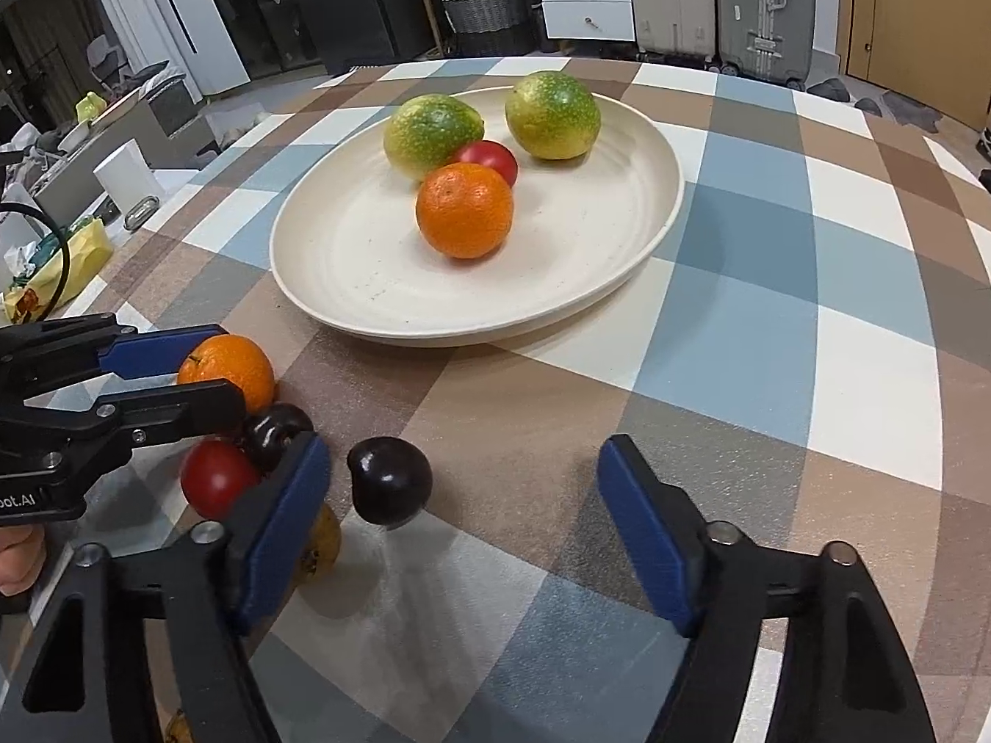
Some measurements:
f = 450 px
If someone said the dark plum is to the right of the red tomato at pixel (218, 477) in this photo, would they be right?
yes
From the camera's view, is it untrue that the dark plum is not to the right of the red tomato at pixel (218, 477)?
yes
